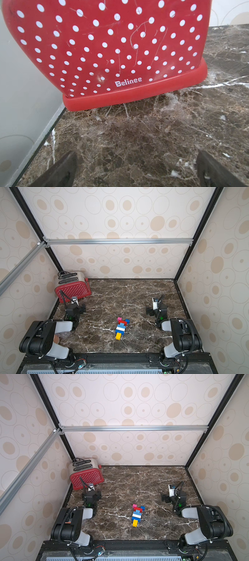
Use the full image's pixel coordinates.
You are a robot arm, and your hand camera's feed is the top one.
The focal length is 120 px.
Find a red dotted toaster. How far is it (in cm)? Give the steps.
Location: (107, 37)
Endpoints: (19, 46), (204, 46)
Span in the image = 204 - 19 = 185 px
Real span ~ 23.6 cm
Distance = focal length * real span / span in the image = 120 * 23.6 / 185 = 15.3 cm
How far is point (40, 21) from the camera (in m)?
0.125
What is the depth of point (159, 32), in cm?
14.3
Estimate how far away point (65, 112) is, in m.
0.252
